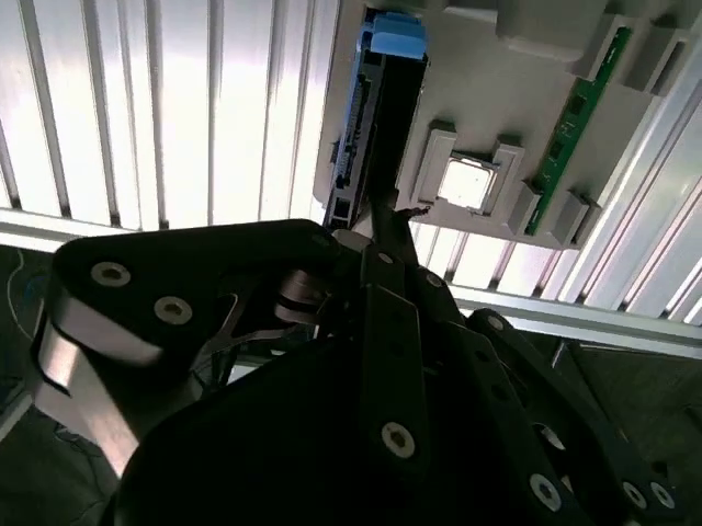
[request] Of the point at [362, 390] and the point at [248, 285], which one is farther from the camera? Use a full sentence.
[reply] Of the point at [248, 285] and the point at [362, 390], the one with the larger depth is the point at [248, 285].
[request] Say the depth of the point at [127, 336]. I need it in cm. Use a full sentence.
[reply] The distance from the camera to the point at [127, 336] is 6.7 centimeters.
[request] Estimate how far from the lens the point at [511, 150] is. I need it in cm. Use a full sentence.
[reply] The point at [511, 150] sits 28.9 centimeters from the camera.
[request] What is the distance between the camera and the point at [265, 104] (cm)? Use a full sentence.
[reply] In camera coordinates, the point at [265, 104] has a depth of 29.7 centimeters.
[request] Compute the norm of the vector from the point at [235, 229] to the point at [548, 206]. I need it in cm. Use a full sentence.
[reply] Measured point to point, the point at [235, 229] and the point at [548, 206] are 25.1 centimeters apart.
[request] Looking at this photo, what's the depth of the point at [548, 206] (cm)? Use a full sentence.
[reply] The camera sees the point at [548, 206] at a depth of 29.1 centimeters.
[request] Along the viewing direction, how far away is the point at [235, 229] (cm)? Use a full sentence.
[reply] The distance from the camera to the point at [235, 229] is 10.0 centimeters.
